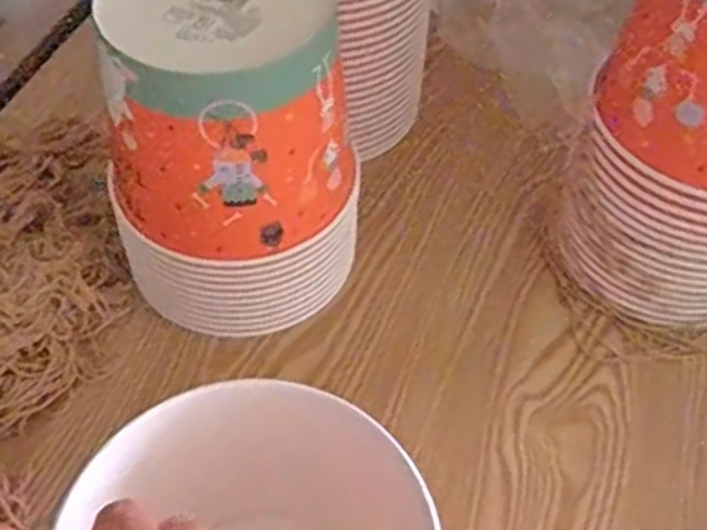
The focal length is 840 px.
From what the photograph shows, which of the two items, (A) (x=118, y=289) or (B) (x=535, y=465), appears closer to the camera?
(B) (x=535, y=465)

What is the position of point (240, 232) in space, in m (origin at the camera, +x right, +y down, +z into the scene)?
(-0.066, -0.019, 0.489)

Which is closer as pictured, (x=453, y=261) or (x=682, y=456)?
(x=682, y=456)

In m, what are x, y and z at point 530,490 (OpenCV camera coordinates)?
(0.108, 0.137, 0.508)

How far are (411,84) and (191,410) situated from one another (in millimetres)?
369

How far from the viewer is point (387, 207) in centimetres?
64.3

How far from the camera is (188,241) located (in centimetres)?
50.2

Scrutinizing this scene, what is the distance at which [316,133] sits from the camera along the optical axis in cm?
47.0

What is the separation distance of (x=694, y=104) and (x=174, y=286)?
33.6cm

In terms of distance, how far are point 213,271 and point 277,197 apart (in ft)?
0.354

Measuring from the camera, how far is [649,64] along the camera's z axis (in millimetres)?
475

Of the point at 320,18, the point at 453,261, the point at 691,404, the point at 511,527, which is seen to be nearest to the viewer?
the point at 320,18

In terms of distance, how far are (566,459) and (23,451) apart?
0.333 meters

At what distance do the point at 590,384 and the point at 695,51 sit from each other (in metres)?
0.222

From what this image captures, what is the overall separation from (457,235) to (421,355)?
0.357 ft

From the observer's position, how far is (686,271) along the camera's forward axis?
1.774 feet

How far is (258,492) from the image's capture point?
393mm

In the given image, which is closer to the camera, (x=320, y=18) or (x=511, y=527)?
(x=320, y=18)

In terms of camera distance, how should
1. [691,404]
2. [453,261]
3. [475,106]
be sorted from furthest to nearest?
[475,106] > [453,261] > [691,404]

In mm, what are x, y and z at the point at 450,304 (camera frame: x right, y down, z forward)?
(68, 28, 590)

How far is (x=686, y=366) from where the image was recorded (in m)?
0.562

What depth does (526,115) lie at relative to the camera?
68.0cm

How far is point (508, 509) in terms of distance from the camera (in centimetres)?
50.1
